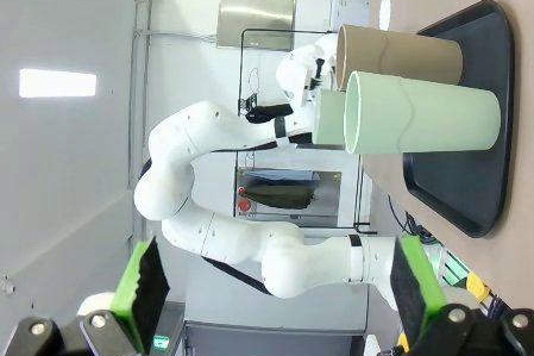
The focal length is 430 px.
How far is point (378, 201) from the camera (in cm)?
397.6
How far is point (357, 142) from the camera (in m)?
0.412
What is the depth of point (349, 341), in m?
4.251
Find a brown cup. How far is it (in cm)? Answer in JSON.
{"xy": [374, 50], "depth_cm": 50.3}
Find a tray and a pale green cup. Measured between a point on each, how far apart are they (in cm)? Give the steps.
Tray: at (460, 183), depth ≈ 50.0 cm
Pale green cup: at (397, 114), depth ≈ 40.2 cm
Gap in the image plane ≈ 14.0 cm
Depth gap = 50.0 - 40.2 = 9.8 cm
Total distance = sqrt(gap in the image plane^2 + depth gap^2) = sqrt(14.0^2 + 9.8^2) = 17.1 cm
